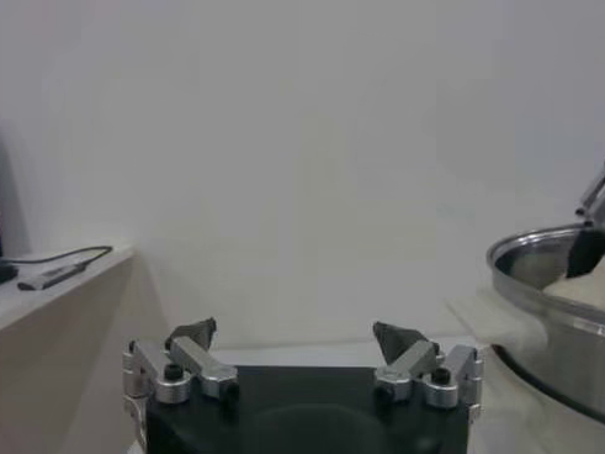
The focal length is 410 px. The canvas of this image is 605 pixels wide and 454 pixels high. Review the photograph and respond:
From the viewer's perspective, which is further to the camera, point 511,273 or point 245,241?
point 245,241

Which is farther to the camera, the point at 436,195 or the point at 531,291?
the point at 436,195

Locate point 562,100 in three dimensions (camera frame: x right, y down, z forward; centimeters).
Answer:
(39.6, -19.2, 63.7)

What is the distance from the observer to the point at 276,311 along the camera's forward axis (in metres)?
0.71

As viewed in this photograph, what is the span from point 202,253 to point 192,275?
0.04 metres

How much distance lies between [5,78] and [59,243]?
302mm

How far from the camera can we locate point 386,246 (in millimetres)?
684

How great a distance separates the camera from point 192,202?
0.69 m

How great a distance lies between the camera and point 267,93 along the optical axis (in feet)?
2.16

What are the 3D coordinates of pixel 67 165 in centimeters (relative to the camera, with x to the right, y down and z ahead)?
(-41.7, -10.8, 69.1)

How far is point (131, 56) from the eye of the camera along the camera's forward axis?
65.8cm

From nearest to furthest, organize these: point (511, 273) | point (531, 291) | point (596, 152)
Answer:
point (531, 291)
point (511, 273)
point (596, 152)

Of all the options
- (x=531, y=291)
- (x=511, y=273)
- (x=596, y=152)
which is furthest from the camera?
(x=596, y=152)

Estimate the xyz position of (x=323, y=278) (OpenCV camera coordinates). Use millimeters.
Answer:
(35, 87, 697)

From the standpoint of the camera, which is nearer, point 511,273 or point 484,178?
point 511,273

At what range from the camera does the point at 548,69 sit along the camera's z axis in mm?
632

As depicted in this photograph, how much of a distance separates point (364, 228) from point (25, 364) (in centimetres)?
70.6

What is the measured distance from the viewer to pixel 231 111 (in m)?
0.66

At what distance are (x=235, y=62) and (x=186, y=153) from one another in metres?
0.17

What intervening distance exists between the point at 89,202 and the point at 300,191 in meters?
0.38

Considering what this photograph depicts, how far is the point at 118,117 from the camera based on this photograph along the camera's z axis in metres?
0.68

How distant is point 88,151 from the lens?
68.6cm

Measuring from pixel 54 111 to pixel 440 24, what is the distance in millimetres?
653
